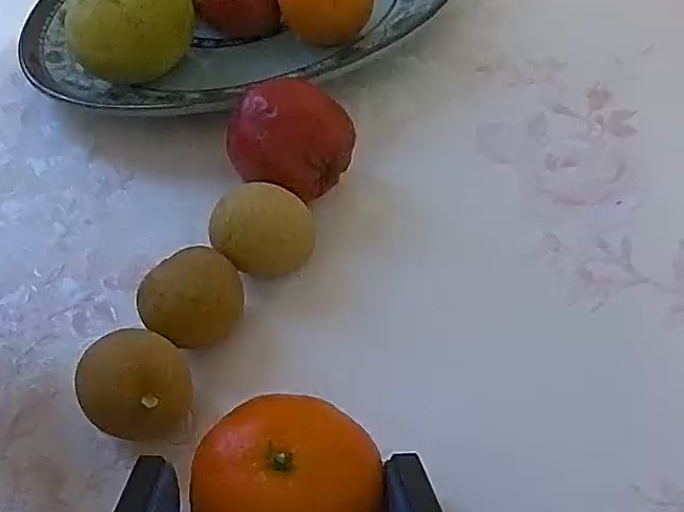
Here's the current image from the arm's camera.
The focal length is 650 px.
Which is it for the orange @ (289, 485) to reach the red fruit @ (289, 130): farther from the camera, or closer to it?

farther

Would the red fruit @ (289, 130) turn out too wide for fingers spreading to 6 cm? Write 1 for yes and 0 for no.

0

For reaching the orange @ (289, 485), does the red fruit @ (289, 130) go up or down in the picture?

down

